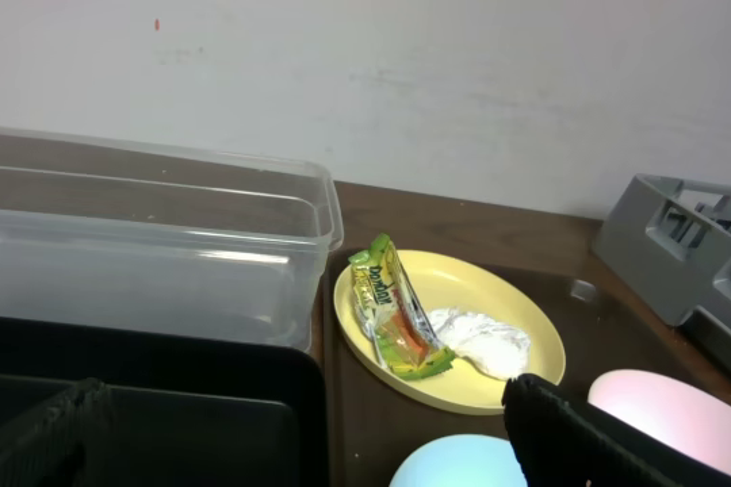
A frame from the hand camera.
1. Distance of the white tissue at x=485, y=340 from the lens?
About 32.9 cm.
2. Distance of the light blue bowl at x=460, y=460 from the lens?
About 23.0 cm.
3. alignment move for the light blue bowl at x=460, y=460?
Right 8.2 cm, down 13.1 cm.
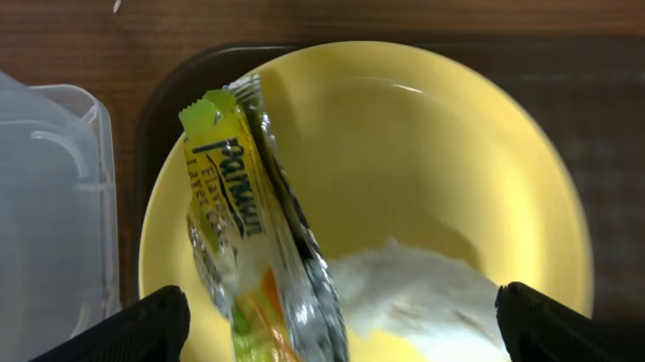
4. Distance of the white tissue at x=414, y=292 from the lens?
About 13.4 cm.
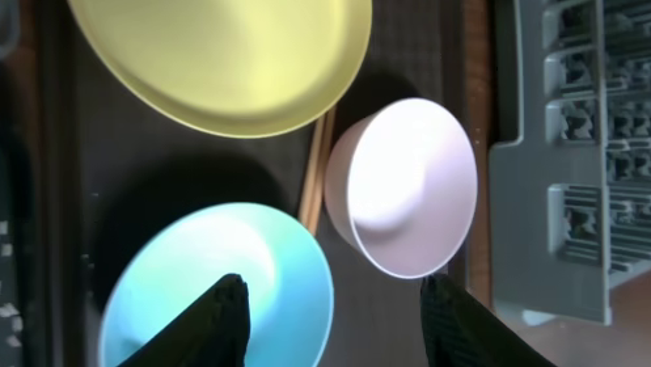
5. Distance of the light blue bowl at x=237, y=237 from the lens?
About 25.6 cm.
